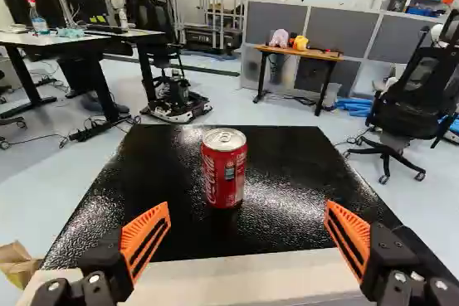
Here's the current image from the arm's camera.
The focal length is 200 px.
Q: teleop here, will the red can at column 223, row 148 fit between the pads at 23 millimetres open?
A: no
Q: Looking at this photo, what's the depth of the red can at column 223, row 148? A rough figure will do.
A: 233 millimetres
Q: How long is it, the red can at column 223, row 148? A rough figure will do.
A: 115 millimetres
